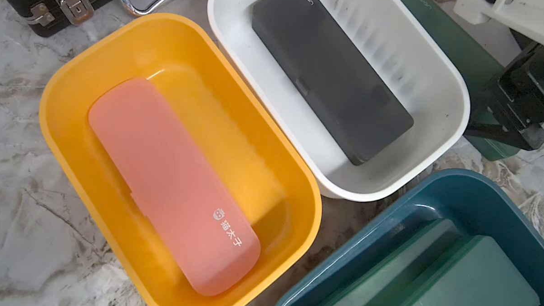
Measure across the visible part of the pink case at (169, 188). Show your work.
Real size ≈ 7.7 cm
Edge pixels: (139, 210), (208, 162)
Apparent size = √((208 - 139)² + (210 - 162)²) = 84 px
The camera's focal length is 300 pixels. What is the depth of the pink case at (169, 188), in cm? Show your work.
Depth = focal length · real size / apparent size = 300 · 7.7 / 84 = 27.5 cm
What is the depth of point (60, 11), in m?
0.317
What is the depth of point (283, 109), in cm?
33.2
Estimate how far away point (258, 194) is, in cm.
31.3
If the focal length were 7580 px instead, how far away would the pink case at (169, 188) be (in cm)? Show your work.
Depth = focal length · real size / apparent size = 7580 · 7.7 / 84 = 694.8 cm
